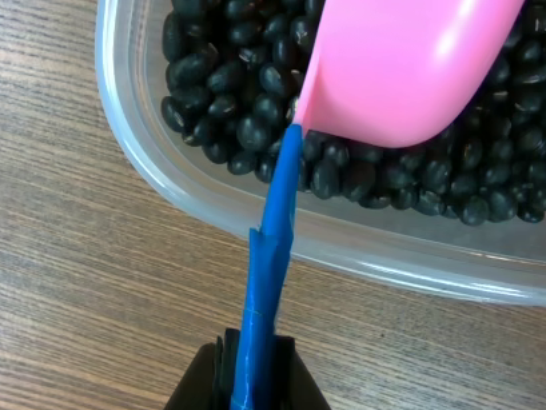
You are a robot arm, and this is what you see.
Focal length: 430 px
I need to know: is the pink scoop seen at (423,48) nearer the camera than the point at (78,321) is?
Yes
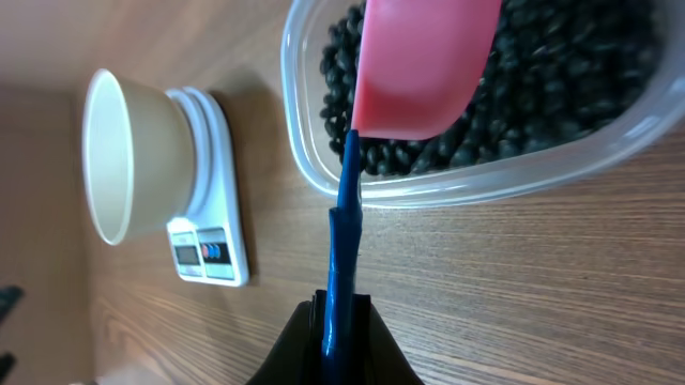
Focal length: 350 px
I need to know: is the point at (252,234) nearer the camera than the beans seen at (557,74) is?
No
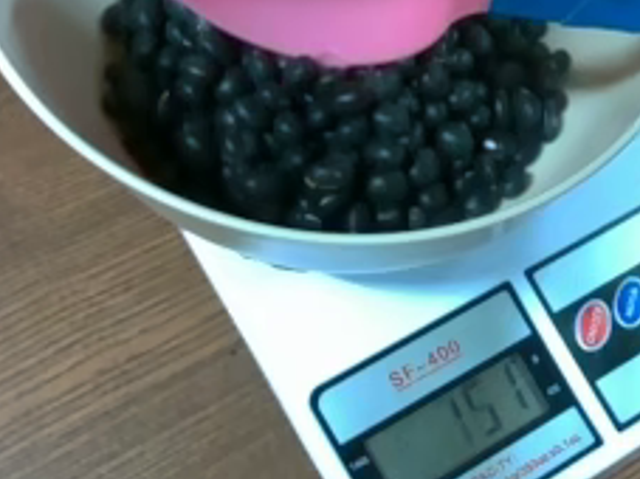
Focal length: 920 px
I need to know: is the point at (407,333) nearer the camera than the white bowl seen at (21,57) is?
No
